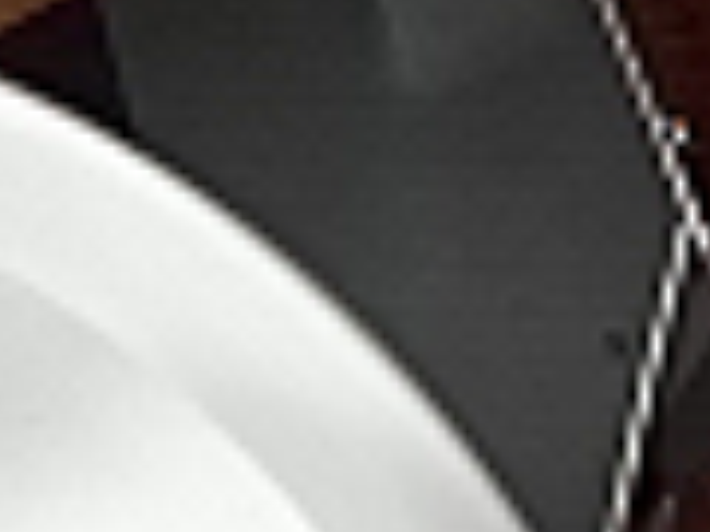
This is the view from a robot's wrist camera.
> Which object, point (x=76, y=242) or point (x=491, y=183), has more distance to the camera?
Point (x=491, y=183).
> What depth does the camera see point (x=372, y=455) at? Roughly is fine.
0.12 m.
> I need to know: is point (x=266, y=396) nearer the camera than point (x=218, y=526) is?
Yes.
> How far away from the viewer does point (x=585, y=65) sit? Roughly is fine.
0.45 m.
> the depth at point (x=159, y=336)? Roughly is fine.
0.13 m.
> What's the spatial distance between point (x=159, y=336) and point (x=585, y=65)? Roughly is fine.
0.35 m.
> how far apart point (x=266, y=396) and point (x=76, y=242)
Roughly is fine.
0.03 m.
